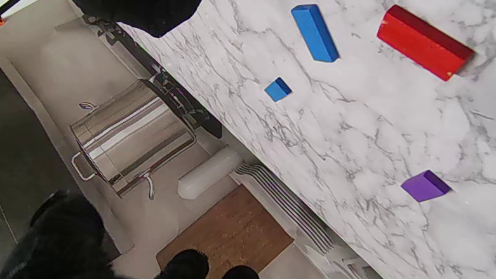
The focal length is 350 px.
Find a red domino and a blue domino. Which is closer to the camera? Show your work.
Red domino: at (437, 52), depth ≈ 16.6 cm
Blue domino: at (307, 15), depth ≈ 23.0 cm
Comparison: 16.6 < 23.0
Answer: red domino
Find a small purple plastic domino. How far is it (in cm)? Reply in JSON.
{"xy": [426, 187], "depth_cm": 26.3}
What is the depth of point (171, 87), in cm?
92.8
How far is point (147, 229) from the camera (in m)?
0.757
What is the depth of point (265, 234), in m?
0.709
